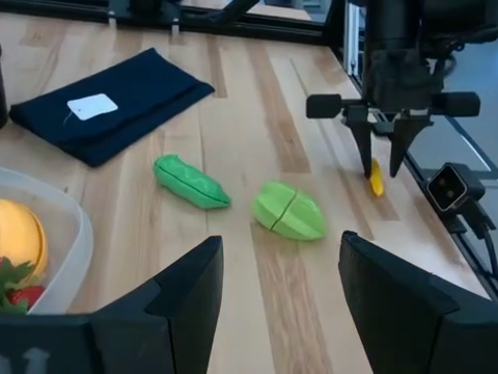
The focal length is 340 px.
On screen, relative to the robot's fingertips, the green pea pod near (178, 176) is higher.
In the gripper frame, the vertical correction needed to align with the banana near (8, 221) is 2.2 in down.
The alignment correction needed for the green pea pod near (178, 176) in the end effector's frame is 3.2 in left and 1.8 in down.
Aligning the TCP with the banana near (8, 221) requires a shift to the left.
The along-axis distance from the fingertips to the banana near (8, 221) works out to 5.4 in.
